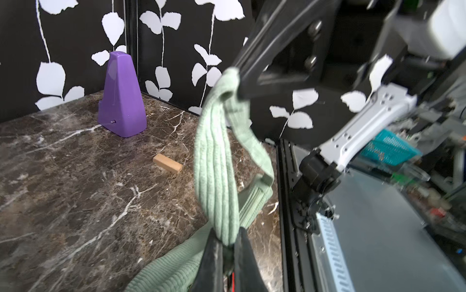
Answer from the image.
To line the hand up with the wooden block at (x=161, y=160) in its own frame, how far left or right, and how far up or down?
Left by 17.7 centimeters, down by 14.7 centimeters
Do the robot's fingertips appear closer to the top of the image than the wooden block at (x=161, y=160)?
No
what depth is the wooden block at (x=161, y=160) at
Approximately 42.8 centimeters
